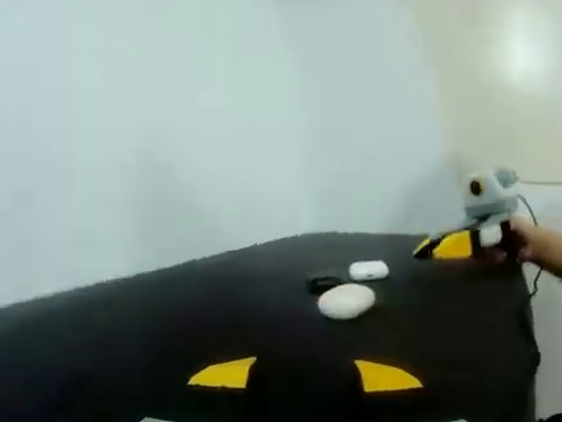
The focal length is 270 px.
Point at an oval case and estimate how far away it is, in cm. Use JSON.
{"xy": [346, 300], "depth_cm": 26.6}
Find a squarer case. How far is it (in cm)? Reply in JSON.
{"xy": [369, 270], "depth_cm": 38.4}
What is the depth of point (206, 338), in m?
0.24
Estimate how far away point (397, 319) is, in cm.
24.9
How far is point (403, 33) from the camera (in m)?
0.61
